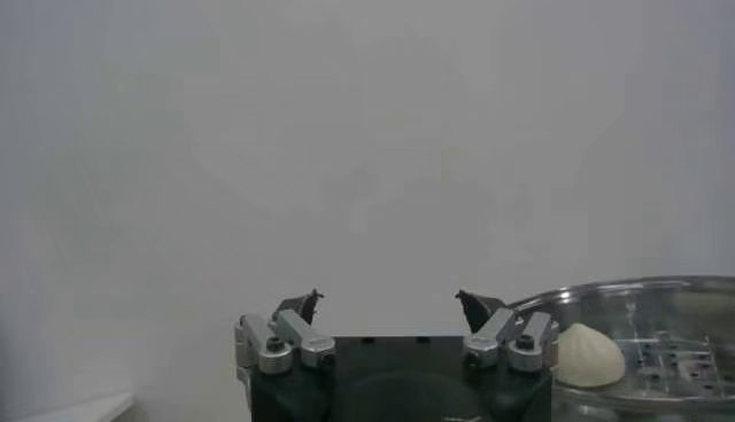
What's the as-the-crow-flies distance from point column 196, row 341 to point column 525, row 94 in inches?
Around 28.2in
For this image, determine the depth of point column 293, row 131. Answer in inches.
Around 25.5in
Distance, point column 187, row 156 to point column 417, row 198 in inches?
Around 15.8in
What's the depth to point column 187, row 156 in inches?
Around 25.5in
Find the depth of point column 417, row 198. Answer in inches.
Around 25.8in
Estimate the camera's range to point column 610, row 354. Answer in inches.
Around 15.4in
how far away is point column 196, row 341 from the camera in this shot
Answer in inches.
Around 25.9in
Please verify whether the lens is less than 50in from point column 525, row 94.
Yes
